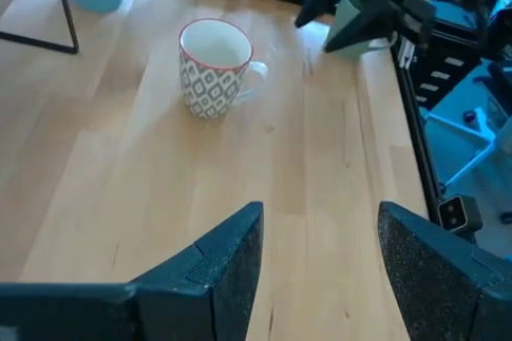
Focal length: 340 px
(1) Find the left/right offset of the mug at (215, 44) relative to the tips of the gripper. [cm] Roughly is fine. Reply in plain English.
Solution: The TCP must translate sideways to align with the mug at (215, 44), by 10 centimetres to the left.
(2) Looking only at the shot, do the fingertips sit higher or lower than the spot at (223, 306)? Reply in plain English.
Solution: In the shot, the fingertips appear higher than the spot at (223, 306).
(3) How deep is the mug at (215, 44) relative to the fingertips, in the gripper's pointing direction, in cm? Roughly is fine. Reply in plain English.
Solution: Only counting the approach direction, the mug at (215, 44) is forward of the fingertip plane by 36 centimetres.
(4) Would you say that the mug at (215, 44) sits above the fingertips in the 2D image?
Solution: Yes.
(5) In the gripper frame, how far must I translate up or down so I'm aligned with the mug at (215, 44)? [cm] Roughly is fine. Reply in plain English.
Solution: The gripper's vertical error to the mug at (215, 44), expressed in its own frame, is 4 centimetres up.
